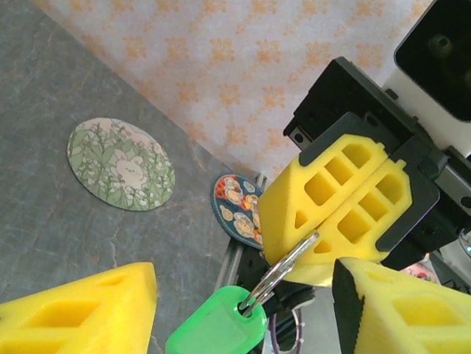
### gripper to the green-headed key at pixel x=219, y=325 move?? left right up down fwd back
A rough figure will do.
1 cm to the left, 2 cm down and 0 cm forward.

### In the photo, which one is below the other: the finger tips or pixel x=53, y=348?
Pixel x=53, y=348.

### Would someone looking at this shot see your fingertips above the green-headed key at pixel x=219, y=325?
Yes.

